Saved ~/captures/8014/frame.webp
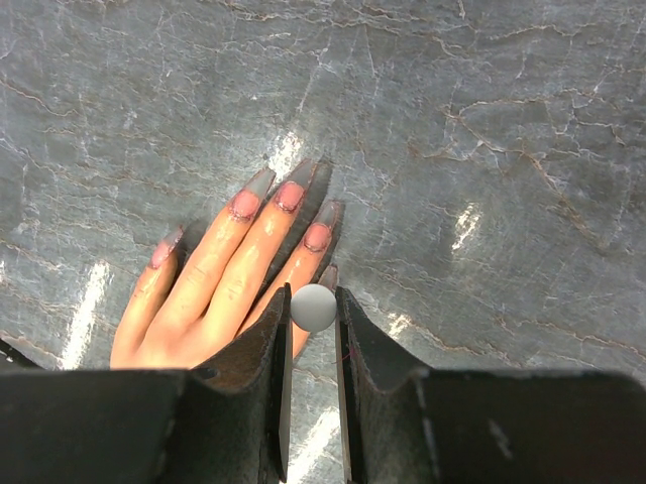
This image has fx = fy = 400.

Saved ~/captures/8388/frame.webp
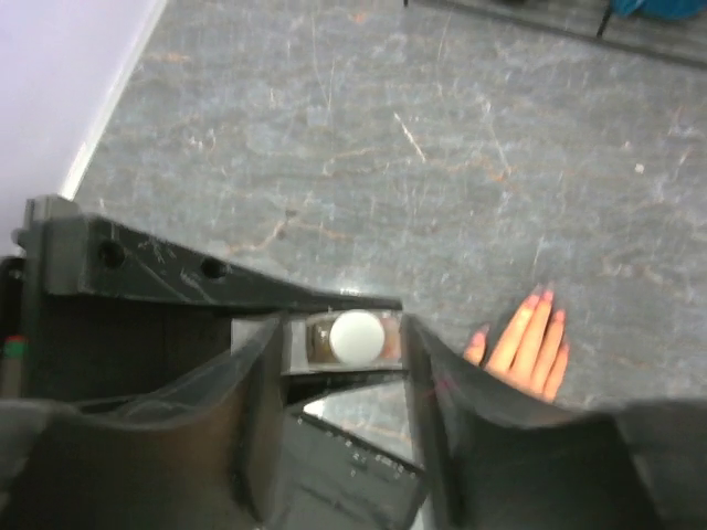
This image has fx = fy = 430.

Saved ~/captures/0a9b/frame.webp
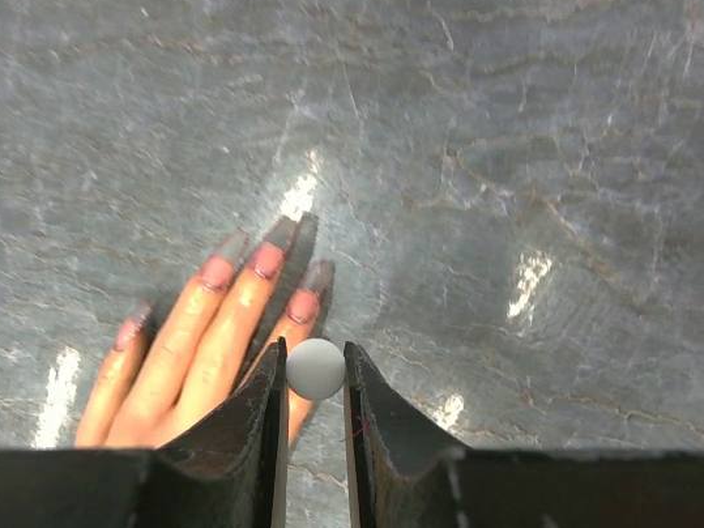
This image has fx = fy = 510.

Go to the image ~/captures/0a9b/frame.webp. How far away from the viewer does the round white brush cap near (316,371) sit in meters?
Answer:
The round white brush cap near (316,371) sits about 0.138 meters away.
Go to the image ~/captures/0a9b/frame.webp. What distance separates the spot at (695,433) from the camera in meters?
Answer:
Depth: 0.178 meters.
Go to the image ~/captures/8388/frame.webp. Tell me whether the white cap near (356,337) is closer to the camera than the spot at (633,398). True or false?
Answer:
true
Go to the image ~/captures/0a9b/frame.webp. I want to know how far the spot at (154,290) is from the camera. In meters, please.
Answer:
Somewhere near 0.220 meters.
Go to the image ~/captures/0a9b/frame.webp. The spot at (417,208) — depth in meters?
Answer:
About 0.188 meters from the camera.
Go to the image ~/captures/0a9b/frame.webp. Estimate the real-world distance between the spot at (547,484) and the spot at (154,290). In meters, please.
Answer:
Just about 0.212 meters.
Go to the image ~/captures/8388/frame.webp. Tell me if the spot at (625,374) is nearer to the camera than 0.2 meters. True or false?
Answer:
false
